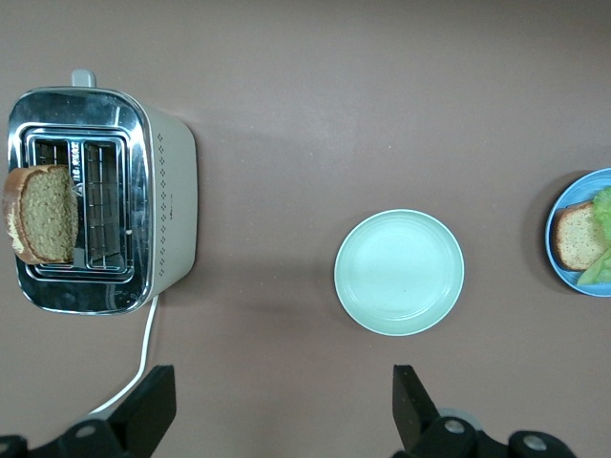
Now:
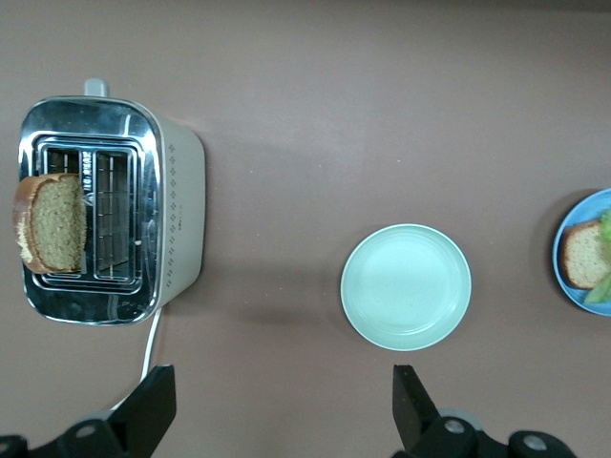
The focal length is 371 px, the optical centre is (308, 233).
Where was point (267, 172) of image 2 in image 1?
[259, 161]
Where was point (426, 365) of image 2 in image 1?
[421, 351]
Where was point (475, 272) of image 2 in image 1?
[468, 256]
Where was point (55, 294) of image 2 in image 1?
[49, 285]
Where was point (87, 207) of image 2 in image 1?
[77, 198]
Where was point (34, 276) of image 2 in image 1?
[27, 267]
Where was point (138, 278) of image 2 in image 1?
[130, 267]
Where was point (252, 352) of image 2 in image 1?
[248, 340]
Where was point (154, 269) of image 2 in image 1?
[146, 258]
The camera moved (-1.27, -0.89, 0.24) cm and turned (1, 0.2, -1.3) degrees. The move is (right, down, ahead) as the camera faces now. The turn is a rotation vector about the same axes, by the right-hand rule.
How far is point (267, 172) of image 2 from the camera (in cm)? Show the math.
Same point in image 1: (259, 161)
Lens distortion: small
Without the rotation = (259, 161) rotated by (-1, -0.2, 1.3) degrees = (259, 167)
Parallax in x = 259 - 267 = -8 px, too small to triangulate
Depth ≈ 56.9 cm
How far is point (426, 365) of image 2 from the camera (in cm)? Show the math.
Same point in image 1: (421, 351)
Lens distortion: small
Without the rotation = (421, 351) rotated by (-1, -0.2, 1.3) degrees = (417, 361)
Parallax in x = 417 - 426 = -9 px, too small to triangulate
Depth ≈ 59.9 cm
